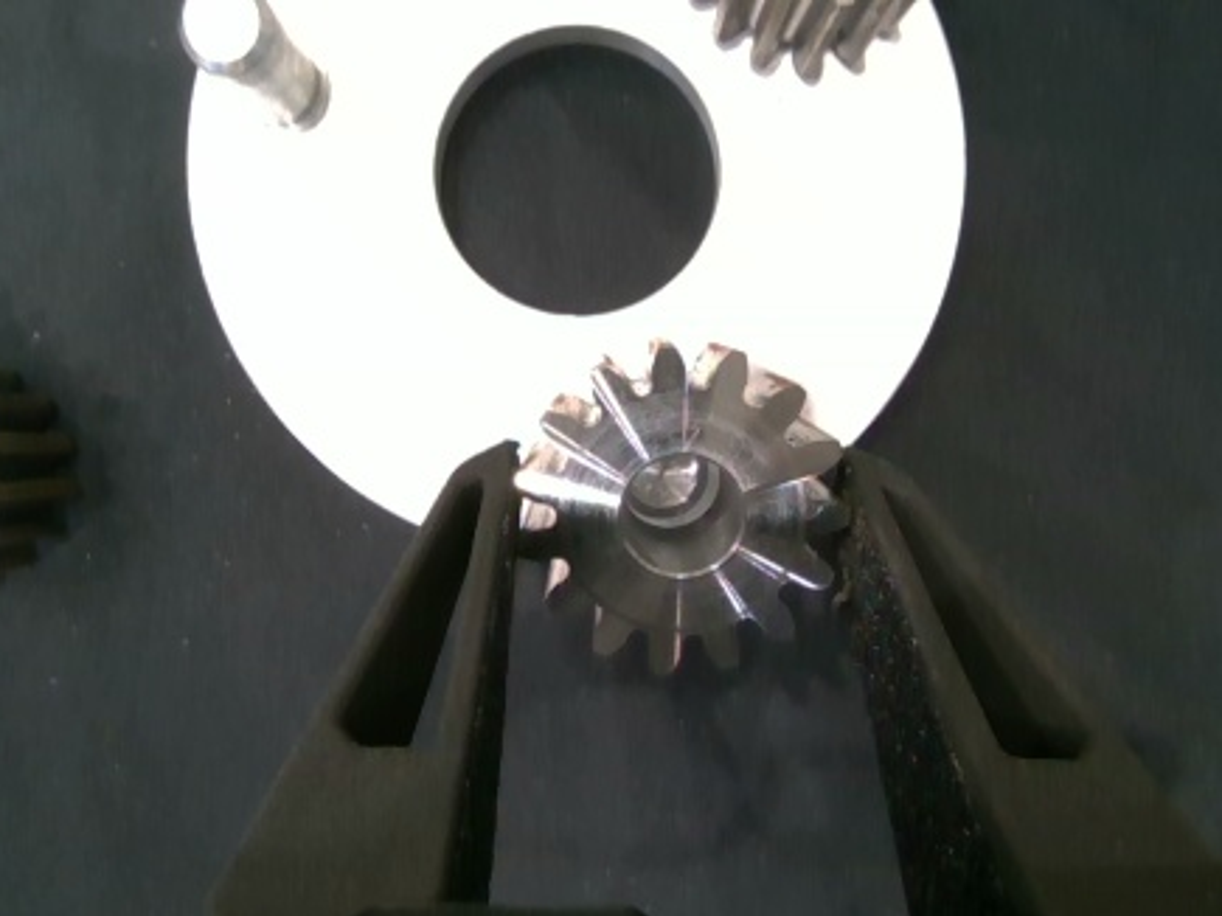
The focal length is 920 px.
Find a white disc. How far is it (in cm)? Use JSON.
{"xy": [408, 366], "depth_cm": 16.2}
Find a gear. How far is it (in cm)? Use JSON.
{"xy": [669, 487], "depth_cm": 11.3}
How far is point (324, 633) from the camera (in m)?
0.17
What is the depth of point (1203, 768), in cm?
18.0
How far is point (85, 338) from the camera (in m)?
0.17
